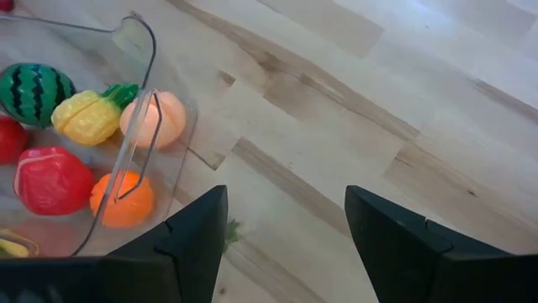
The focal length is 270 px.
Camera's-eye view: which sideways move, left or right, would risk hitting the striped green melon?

Left

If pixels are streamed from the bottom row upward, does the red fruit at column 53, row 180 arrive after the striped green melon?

No

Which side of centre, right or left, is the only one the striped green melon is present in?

Left

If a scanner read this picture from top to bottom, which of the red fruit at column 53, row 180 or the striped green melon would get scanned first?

The striped green melon

